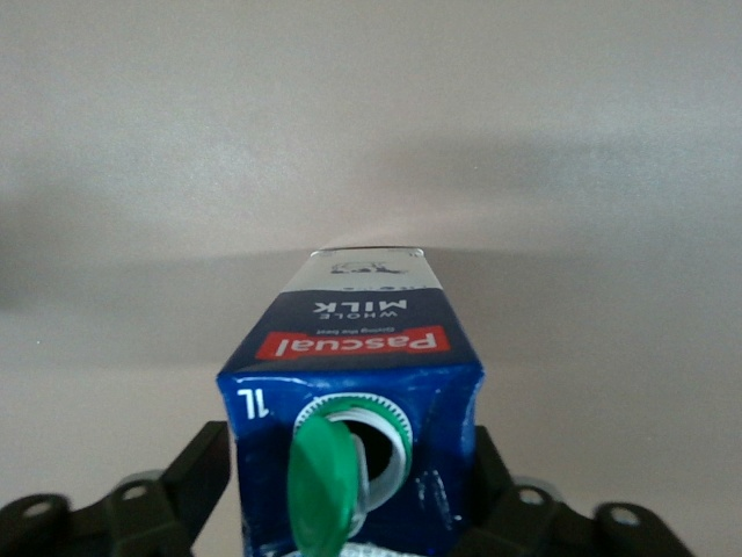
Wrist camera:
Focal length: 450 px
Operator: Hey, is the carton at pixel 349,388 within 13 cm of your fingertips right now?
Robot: yes
